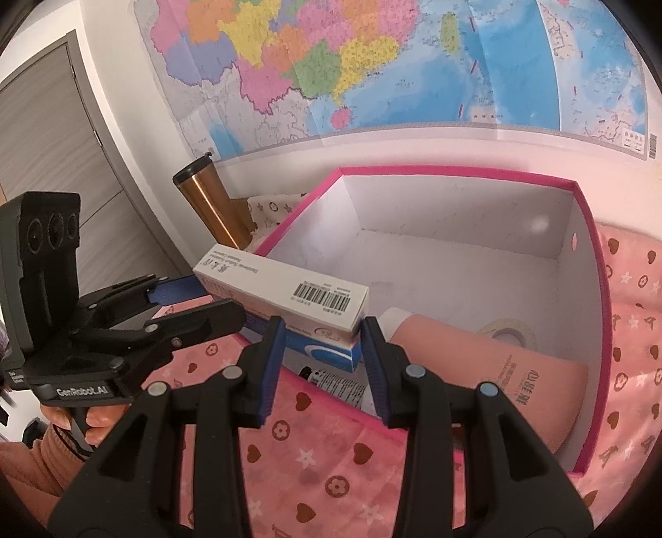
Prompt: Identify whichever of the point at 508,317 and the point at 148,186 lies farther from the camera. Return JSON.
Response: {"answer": "point at 148,186"}

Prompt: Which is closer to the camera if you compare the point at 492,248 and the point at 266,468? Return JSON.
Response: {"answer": "point at 266,468"}

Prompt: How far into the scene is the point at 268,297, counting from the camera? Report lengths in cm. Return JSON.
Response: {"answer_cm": 12.4}

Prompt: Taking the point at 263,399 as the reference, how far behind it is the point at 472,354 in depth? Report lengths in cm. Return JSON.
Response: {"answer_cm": 6.0}

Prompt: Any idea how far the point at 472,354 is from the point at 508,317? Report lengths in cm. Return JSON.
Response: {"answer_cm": 10.7}

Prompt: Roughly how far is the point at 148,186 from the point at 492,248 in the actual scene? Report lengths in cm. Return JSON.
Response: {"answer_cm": 146.3}

